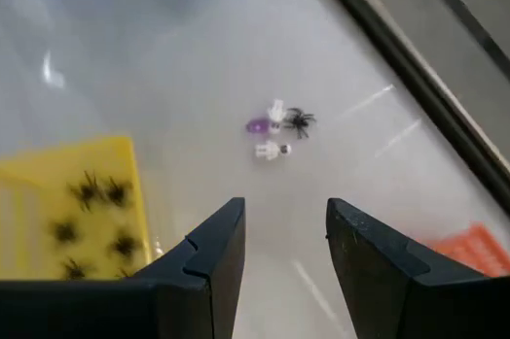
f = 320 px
which way to slide the black spider at pixel [297, 120] so it lines up with the gripper, left or right in the photo? left
To put the yellow basket at pixel [58, 235] where the black spider at pixel [297, 120] is, should it go right or left in the photo? right
Where is the black spider at pixel [297, 120] vertically in the frame compared to the yellow basket at pixel [58, 235], up or down? up
